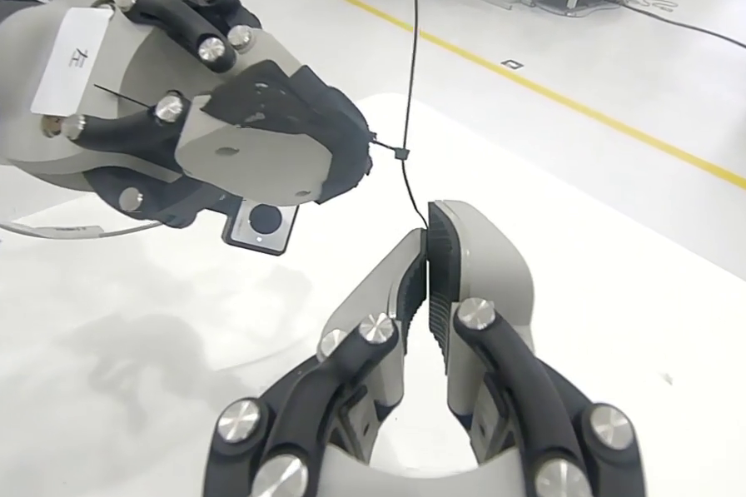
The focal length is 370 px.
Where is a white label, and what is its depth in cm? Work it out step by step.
Pixel: (83, 28)
Endpoints: (51, 115), (91, 9)
Span in pixels = √((91 - 51)² + (115 - 9)²) = 113 px
Physical span ≈ 3.8 cm
Distance from the camera = focal length · physical span / span in pixels = 370 · 3.8 / 113 = 12.4 cm
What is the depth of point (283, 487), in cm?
5.6
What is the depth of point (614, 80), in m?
2.464
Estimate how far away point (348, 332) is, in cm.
8.6
